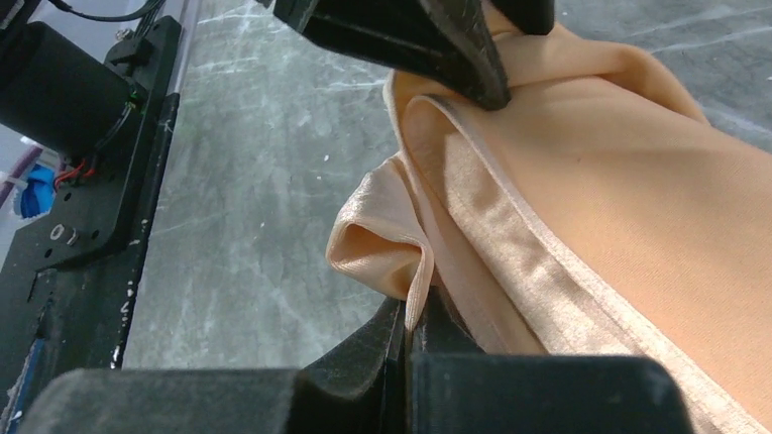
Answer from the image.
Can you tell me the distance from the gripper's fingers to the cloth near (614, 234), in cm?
Distance from the fingertips to the cloth near (614, 234): 6.6 centimeters.
